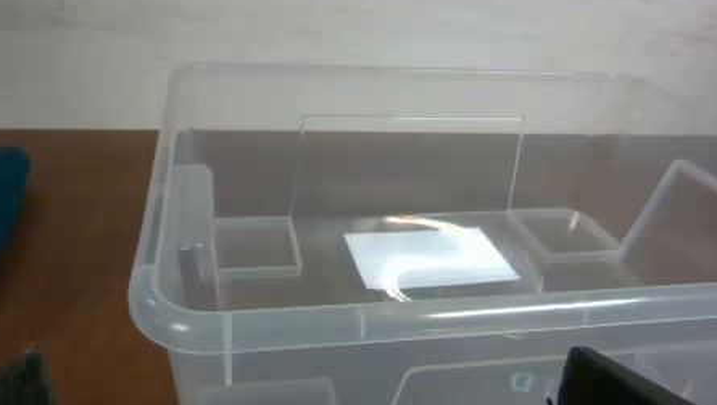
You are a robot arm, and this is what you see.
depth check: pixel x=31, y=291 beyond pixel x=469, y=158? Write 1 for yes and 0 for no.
0
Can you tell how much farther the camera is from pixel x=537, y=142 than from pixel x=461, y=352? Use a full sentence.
The distance from the camera to pixel x=537, y=142 minus the distance to pixel x=461, y=352 comes out to 27.3cm.
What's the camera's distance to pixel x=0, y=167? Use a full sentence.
The depth of pixel x=0, y=167 is 40.7cm.
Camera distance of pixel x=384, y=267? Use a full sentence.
The distance from the camera to pixel x=384, y=267 is 40.5cm.
